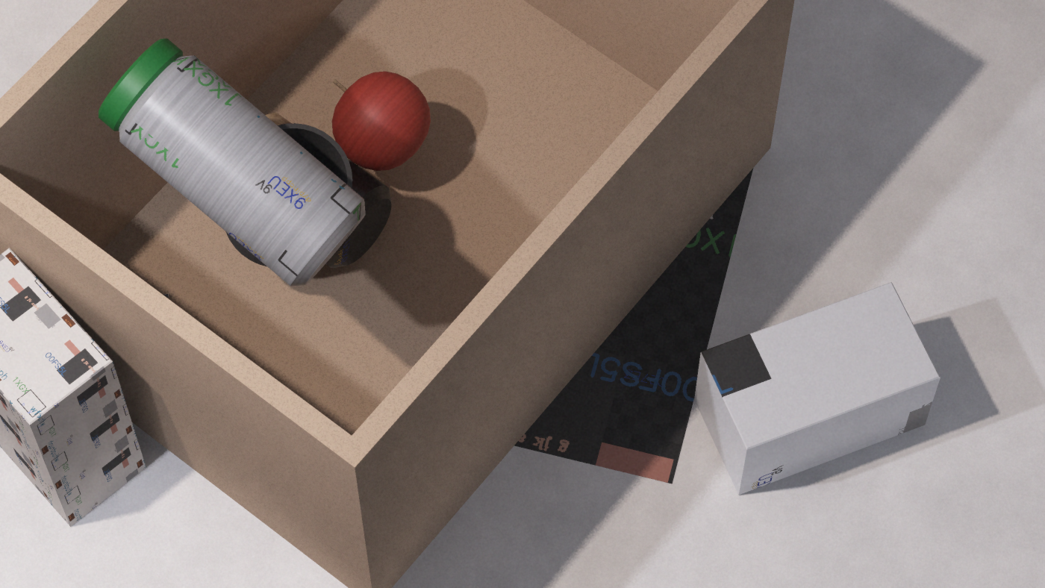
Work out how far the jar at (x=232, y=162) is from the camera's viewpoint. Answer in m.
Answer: About 1.57 meters.
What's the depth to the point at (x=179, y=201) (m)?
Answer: About 1.80 meters.
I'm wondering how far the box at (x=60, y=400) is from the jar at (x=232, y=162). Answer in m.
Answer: About 0.16 meters.
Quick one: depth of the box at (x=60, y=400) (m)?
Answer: About 1.58 meters.
